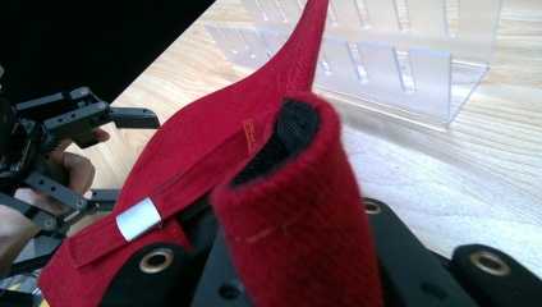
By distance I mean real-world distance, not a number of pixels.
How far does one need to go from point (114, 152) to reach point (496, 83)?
453 millimetres

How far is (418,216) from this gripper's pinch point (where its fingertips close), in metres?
0.121

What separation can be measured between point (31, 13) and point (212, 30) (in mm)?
541

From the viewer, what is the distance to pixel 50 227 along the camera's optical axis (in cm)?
17.8

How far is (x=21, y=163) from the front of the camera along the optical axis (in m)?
0.187

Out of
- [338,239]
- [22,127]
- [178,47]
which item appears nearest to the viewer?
[338,239]

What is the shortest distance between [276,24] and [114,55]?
0.558 m

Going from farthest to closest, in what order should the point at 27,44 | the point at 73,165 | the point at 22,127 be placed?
the point at 27,44
the point at 73,165
the point at 22,127

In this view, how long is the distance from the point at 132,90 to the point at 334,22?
1.273 feet

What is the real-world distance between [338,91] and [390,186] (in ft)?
0.367

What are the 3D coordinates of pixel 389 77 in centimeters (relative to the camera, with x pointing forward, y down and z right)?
(20.9, -5.7, 8.9)

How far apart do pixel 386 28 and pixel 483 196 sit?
0.168 meters

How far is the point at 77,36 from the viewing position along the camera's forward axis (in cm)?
66.6

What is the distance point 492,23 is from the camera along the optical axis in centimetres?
19.3

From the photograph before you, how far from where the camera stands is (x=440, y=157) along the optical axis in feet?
0.652

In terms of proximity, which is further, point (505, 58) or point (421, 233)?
point (505, 58)

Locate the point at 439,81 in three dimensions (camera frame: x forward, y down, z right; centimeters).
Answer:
(18.0, -4.7, 11.0)

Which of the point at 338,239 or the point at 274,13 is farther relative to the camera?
the point at 274,13

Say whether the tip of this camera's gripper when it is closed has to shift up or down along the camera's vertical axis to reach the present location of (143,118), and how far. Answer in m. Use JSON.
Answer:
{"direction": "up", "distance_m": 0.034}

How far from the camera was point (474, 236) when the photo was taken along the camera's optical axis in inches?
6.51

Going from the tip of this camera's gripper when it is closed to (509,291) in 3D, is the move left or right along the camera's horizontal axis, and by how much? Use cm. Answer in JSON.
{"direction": "right", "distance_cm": 3.5}

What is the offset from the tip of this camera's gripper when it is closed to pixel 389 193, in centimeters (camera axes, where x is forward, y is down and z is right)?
(8.9, 2.3, 7.7)

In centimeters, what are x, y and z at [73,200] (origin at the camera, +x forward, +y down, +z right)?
(17.9, 3.0, -12.8)

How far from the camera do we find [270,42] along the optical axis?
11.26 inches

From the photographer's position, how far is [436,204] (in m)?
0.184

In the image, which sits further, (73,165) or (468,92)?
(73,165)

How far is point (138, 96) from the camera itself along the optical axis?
1.584 feet
